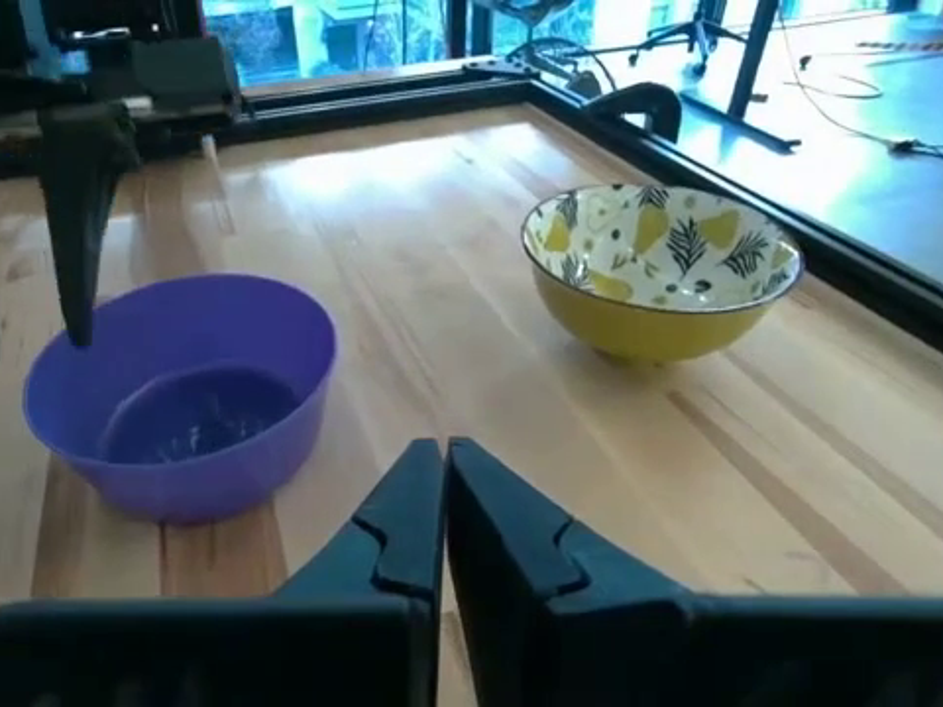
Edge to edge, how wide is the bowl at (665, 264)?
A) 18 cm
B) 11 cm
B
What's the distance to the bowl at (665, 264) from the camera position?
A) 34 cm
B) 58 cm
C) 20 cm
A
